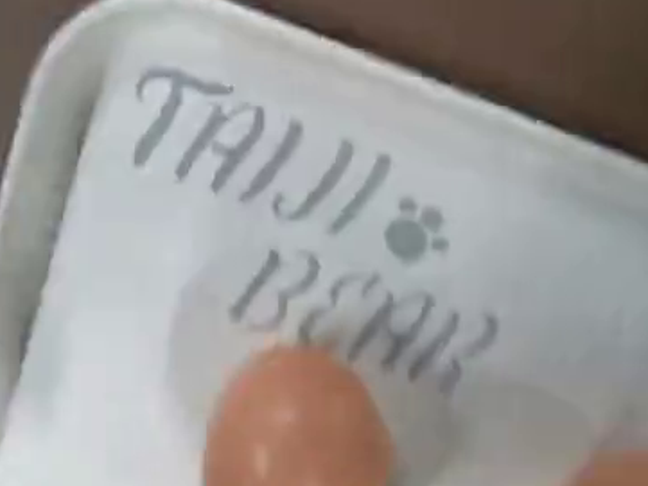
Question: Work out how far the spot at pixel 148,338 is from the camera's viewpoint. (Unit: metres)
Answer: about 0.180m

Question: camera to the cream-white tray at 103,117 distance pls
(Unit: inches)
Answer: about 6.8in

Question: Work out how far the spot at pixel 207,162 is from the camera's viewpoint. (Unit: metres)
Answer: about 0.173m

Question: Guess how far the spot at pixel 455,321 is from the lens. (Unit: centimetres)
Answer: about 18.0cm

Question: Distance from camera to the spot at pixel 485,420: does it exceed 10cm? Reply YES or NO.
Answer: YES

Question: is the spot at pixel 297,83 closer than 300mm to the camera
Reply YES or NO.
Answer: YES

